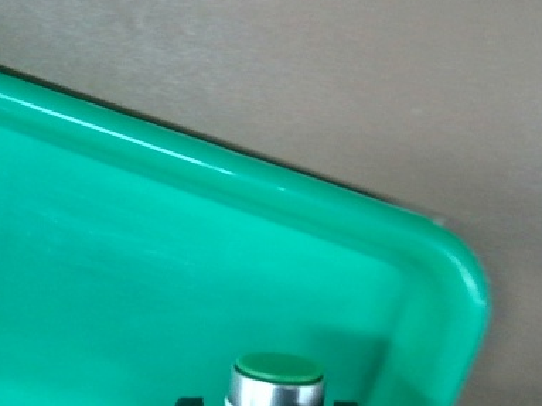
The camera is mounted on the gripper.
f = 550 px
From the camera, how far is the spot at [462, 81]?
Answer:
6.8 in
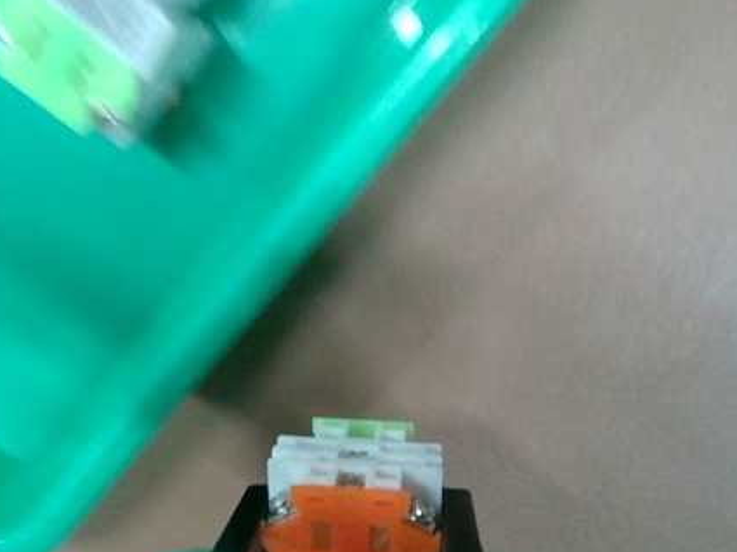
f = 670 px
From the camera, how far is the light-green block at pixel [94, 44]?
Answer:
5.9 in
